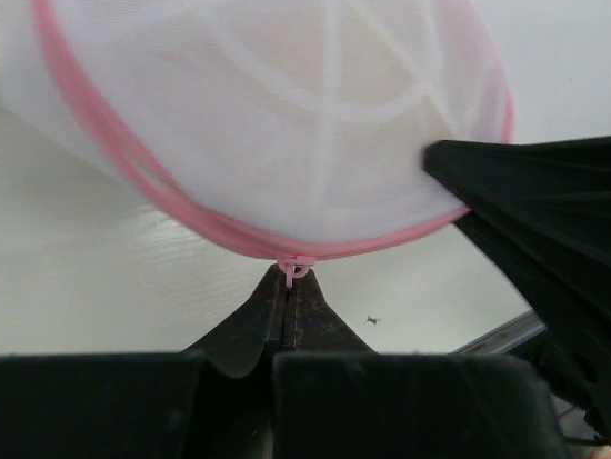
How far into the scene is point <532, 290>, counting from the camera?
Answer: roughly 12.8 centimeters
So how far away from us is point <236, 359> in this picture?
Answer: roughly 7.2 centimeters
What's the distance to point <163, 367> from the camera position?
Answer: roughly 3.4 centimeters
Estimate how far from the lens point <158, 305> is.
Answer: roughly 22.4 centimeters
What's the depth of point <296, 285> in this frame?
Answer: roughly 12.0 centimeters
